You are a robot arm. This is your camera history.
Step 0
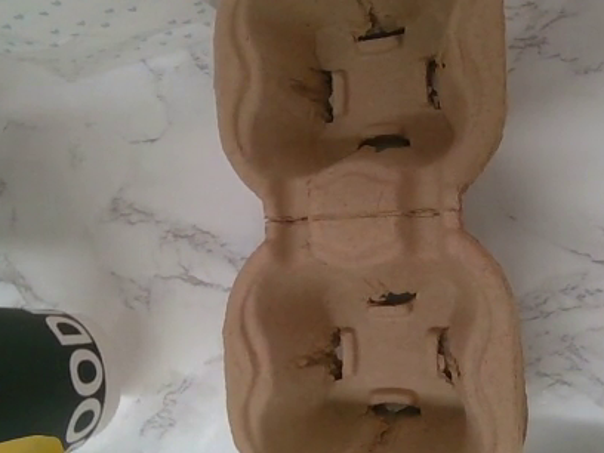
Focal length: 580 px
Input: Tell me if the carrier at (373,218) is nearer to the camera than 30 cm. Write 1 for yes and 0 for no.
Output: 1
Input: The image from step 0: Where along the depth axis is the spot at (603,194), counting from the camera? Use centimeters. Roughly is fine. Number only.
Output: 22
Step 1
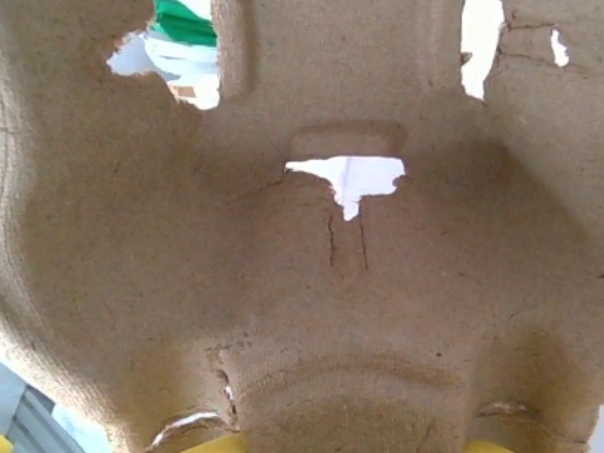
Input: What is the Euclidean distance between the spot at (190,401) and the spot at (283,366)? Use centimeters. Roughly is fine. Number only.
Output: 2
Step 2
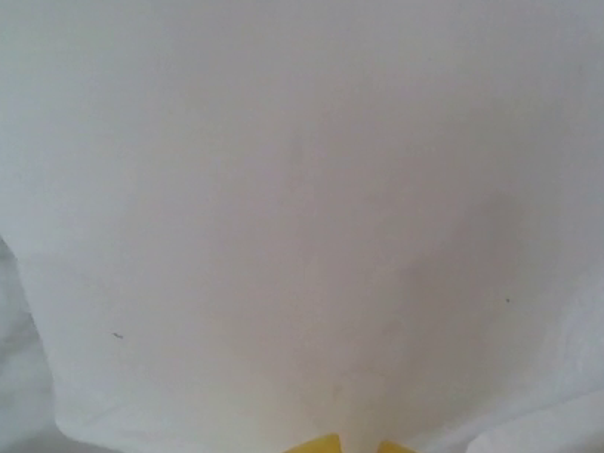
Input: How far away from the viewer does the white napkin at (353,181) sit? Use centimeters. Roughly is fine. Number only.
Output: 9
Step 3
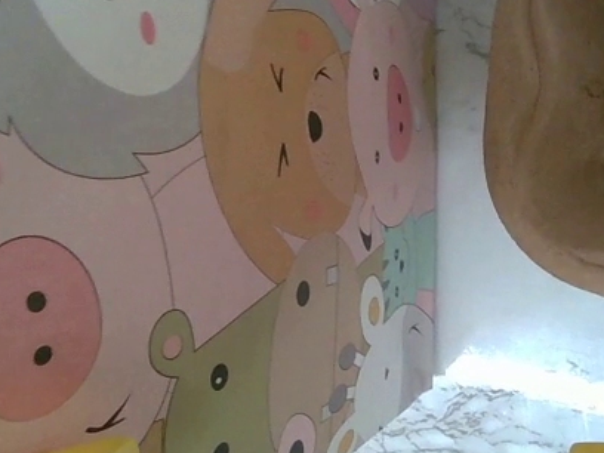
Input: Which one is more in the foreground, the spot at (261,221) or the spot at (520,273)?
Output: spot at (261,221)
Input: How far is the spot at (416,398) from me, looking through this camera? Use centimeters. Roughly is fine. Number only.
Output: 21
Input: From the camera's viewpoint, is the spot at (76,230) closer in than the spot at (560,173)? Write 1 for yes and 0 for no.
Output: 1
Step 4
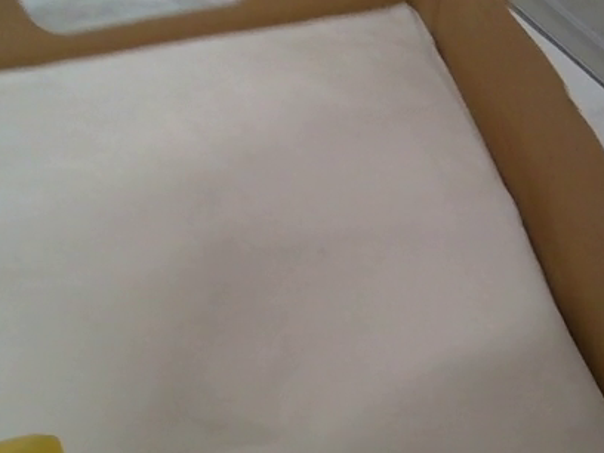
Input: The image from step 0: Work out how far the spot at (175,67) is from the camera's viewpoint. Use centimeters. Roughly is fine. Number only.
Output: 30
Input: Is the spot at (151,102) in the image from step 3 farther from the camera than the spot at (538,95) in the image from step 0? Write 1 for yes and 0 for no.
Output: 0
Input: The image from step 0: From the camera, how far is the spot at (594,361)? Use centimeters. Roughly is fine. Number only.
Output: 22
